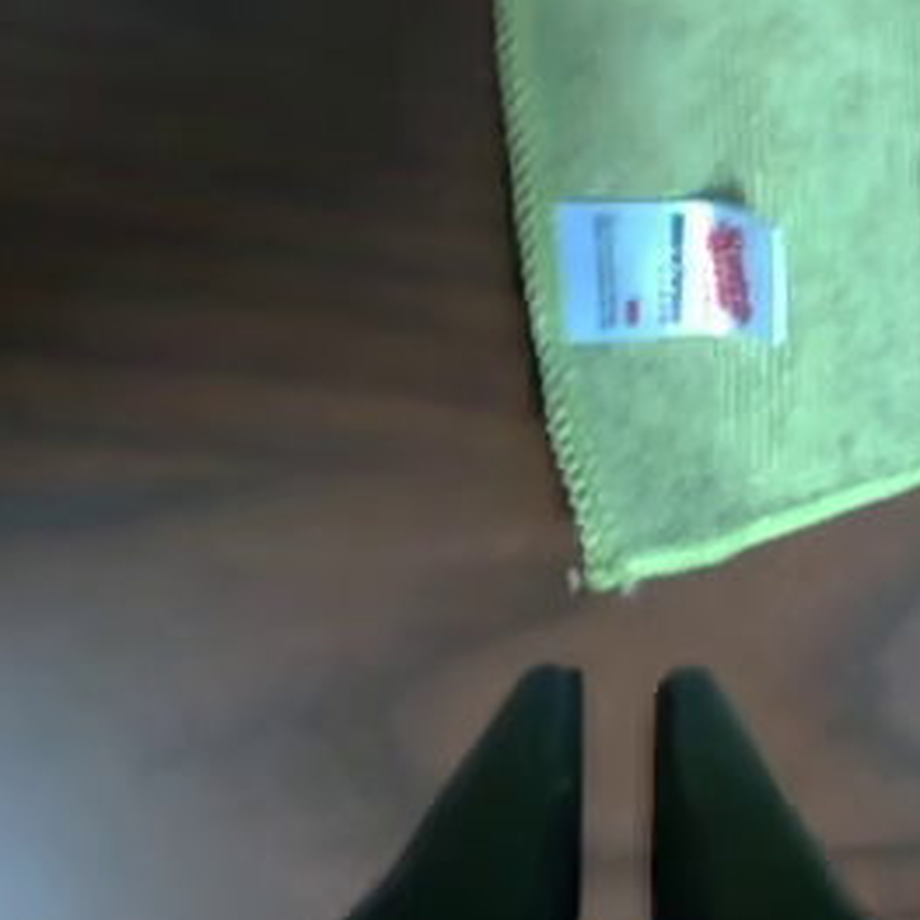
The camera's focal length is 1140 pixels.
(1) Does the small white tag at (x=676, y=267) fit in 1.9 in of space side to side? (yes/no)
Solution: Yes.
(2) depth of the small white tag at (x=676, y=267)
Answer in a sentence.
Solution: The small white tag at (x=676, y=267) sits 180 mm from the camera.
